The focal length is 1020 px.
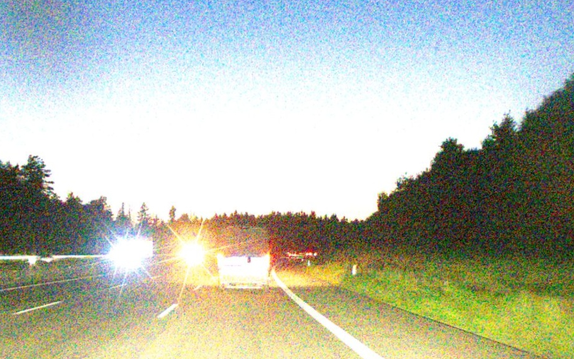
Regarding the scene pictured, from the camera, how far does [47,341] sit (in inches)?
681

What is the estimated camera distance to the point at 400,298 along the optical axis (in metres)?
33.1

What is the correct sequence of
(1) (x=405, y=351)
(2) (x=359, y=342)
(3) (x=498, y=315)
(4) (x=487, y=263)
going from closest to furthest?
1. (1) (x=405, y=351)
2. (2) (x=359, y=342)
3. (3) (x=498, y=315)
4. (4) (x=487, y=263)

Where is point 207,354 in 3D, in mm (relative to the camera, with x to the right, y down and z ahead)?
(-1210, 2556, 15370)

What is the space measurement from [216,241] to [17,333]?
1959cm

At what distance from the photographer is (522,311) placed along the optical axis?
19.9 meters

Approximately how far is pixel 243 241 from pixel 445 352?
21663mm

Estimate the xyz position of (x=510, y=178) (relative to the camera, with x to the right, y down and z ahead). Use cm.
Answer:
(1217, -2, 5599)

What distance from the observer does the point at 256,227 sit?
125ft

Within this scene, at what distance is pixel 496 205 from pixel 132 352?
38.2m

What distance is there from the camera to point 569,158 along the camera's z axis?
1971 inches

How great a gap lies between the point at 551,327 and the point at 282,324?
6302 mm

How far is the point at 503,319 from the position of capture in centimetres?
2050

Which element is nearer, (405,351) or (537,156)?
(405,351)

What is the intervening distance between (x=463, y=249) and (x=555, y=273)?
11800 mm

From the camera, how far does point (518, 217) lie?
134 ft

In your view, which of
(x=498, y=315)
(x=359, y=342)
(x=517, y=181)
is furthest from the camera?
(x=517, y=181)

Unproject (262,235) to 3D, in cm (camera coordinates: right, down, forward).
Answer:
(-91, 199, 3792)

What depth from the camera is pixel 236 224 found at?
124 feet

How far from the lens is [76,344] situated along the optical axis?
16.7m

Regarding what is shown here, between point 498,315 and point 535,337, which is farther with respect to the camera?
point 498,315

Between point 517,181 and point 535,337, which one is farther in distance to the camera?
point 517,181

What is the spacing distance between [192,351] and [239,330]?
471 centimetres
